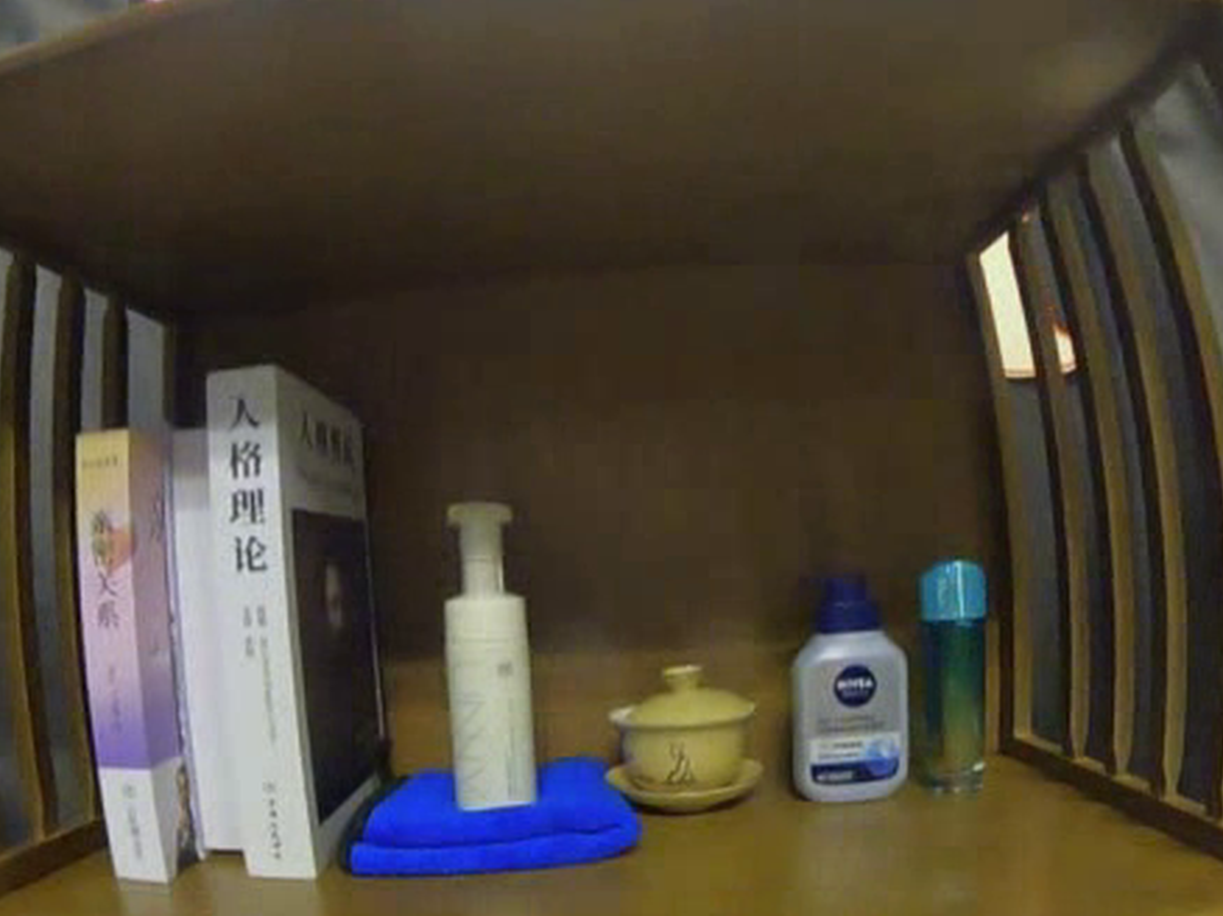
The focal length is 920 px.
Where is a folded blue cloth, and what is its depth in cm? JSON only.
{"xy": [495, 822], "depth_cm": 40.3}
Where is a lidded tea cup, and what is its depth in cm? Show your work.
Pixel: (685, 738)
Edges: (616, 743), (750, 737)
Apparent size = sqrt((750 - 616)^2 + (743 - 737)^2) = 134 px
Actual size ≈ 7.0 cm
Depth = focal length * actual size / apparent size = 920 * 7.0 / 134 = 48.1 cm
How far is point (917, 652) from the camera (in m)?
0.479
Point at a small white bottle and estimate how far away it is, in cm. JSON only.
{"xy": [850, 696], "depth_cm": 44.9}
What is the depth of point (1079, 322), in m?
0.376
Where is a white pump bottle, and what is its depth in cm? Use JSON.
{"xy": [487, 668], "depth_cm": 45.5}
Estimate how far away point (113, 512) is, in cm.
38.1
